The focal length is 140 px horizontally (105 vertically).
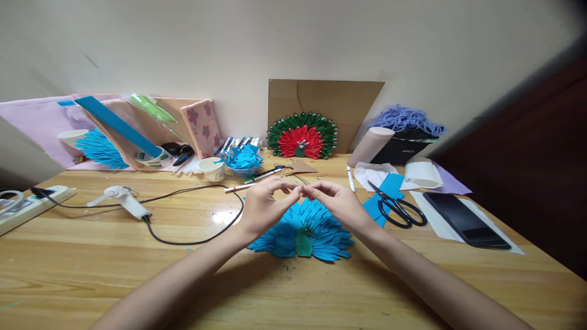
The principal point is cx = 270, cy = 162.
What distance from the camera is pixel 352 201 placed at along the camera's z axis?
0.214 meters

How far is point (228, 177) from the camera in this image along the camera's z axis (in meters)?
0.449

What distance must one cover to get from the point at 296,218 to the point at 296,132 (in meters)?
0.346

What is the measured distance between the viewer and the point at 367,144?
41.1cm

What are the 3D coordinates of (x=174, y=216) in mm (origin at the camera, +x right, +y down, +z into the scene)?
(-223, 167, 337)

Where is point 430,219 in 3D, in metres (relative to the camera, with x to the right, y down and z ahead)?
(0.378, 0.177, 0.341)

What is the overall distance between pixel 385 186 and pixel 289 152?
1.041ft

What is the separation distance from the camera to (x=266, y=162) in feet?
1.643

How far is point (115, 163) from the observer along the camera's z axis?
18.35 inches

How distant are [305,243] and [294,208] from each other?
3.52 inches

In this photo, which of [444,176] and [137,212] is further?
[444,176]

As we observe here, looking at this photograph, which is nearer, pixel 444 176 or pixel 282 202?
pixel 282 202

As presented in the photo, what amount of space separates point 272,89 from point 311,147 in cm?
26.7

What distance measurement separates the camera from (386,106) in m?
0.452

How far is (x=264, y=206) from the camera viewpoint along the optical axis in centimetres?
19.5

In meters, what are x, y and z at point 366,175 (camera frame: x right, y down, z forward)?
(0.302, 0.054, 0.456)

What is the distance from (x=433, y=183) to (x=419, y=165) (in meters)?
0.092

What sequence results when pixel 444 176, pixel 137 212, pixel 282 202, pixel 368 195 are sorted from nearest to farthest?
pixel 282 202 → pixel 137 212 → pixel 368 195 → pixel 444 176

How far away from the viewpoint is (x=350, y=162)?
1.631ft

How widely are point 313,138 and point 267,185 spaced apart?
35.9 centimetres

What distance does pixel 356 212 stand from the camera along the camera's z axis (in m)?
0.205

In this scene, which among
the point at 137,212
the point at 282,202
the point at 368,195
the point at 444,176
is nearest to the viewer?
the point at 282,202

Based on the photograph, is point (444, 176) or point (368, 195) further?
point (444, 176)
